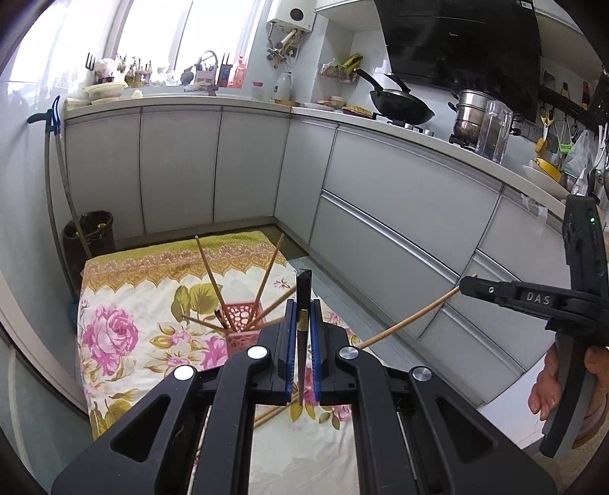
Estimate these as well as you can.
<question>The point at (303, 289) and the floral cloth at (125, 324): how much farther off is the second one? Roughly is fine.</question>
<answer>approximately 26 centimetres</answer>
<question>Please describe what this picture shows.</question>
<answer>A black gripper is positioned over a table with a floral covering and a pink holder containing wooden sticks, in a kitchen with grey cabinets, while a person's hand is visible at the right.</answer>
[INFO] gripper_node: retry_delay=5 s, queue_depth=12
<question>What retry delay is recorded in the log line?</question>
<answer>5 s</answer>
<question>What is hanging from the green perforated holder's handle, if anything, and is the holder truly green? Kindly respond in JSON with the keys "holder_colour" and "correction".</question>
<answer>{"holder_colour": "pink", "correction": "The perforated holder is pink rather than green, and nothing is seen hanging from a handle on it."}</answer>
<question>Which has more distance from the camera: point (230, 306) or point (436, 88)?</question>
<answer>point (436, 88)</answer>
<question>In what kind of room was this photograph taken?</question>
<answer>A kitchen</answer>
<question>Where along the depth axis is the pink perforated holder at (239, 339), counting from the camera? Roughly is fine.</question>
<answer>approximately 36 centimetres</answer>
